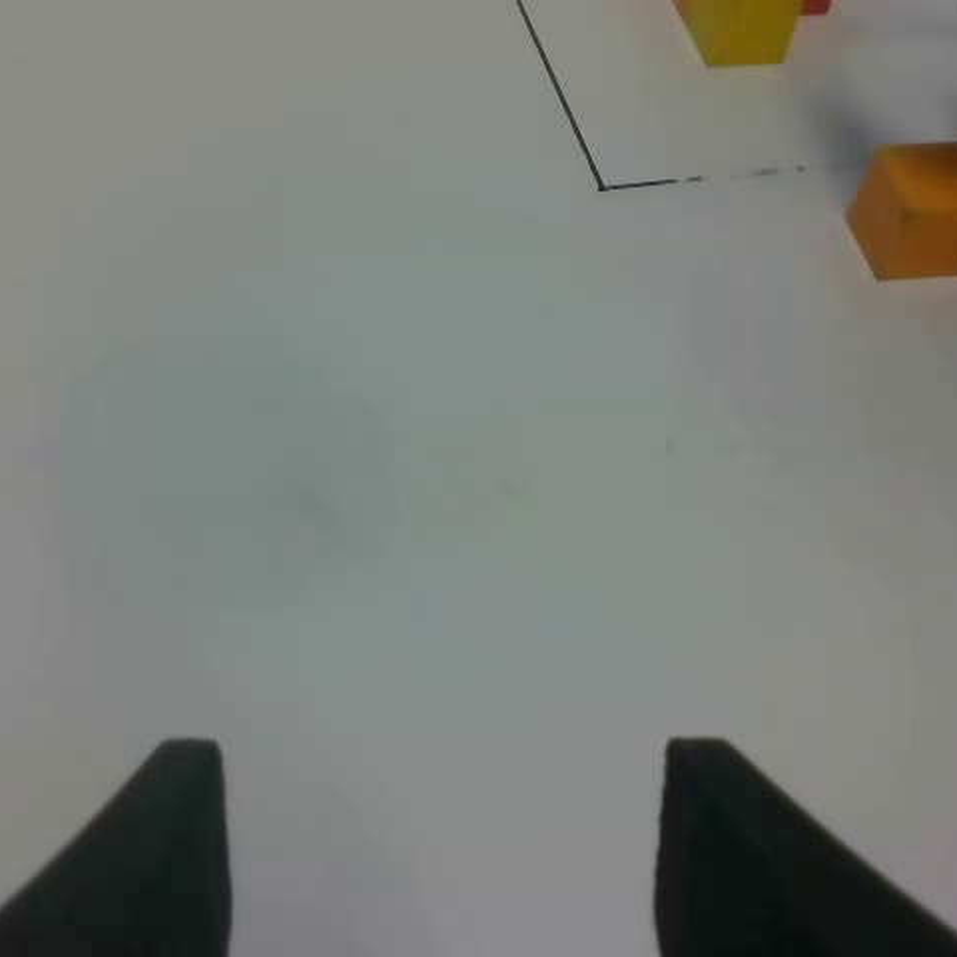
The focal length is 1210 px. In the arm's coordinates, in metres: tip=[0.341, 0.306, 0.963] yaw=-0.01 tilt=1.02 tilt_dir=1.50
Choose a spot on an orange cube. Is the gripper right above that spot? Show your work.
Orange cube: at (924, 210)
Where the gripper would land: below the image
Error right in the image ≈ 0.223 m
Error up in the image ≈ 0.327 m
Image right, in the arm's axes = (cos(yaw), sin(yaw)) = (cos(-0.01), sin(-0.01)) = (1.000, -0.010)
Image up, in the arm's axes = (-sin(yaw), cos(yaw)) = (0.010, 1.000)
Move = error right · image right + error up · image up = 0.223 · (1.000, -0.010) + 0.327 · (0.010, 1.000) = (0.226, 0.325) m
New position = tip + move = (0.341, 0.306) + (0.226, 0.325) = (0.567, 0.631) m
Length of the move = √(0.226² + 0.325²) = 0.396 m
Lined up (within 0.02 m)? 0.396 ≥ 0.02, so no
